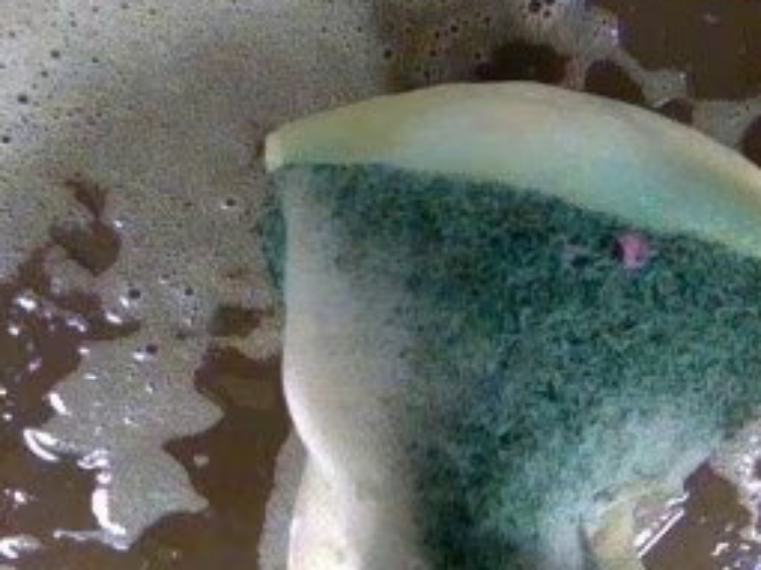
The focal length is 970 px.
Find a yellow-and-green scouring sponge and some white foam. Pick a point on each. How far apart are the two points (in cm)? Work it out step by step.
Yellow-and-green scouring sponge: pixel (541, 356), depth: about 8.0 cm
White foam: pixel (52, 58), depth: about 9.9 cm
Gap across the image: about 5.6 cm
Depth gap = 9.9 - 8.0 = 1.9 cm
Straight-line distance = sqrt(gap across the image^2 + depth gap^2) = sqrt(5.6^2 + 1.9^2) = 5.9 cm
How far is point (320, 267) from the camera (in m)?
0.084
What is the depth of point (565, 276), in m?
0.080
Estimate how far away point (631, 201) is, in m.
0.083
